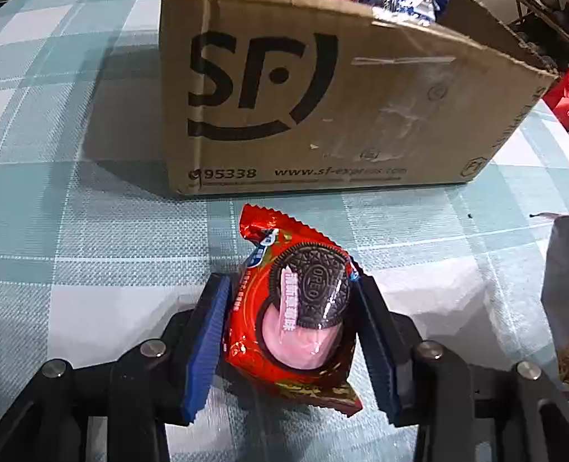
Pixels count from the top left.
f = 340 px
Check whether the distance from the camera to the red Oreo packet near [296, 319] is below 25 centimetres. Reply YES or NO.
YES
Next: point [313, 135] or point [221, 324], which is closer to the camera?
Closer: point [221, 324]
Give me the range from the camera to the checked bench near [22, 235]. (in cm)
It's 13.7 centimetres away.
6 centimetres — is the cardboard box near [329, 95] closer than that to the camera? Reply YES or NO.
NO
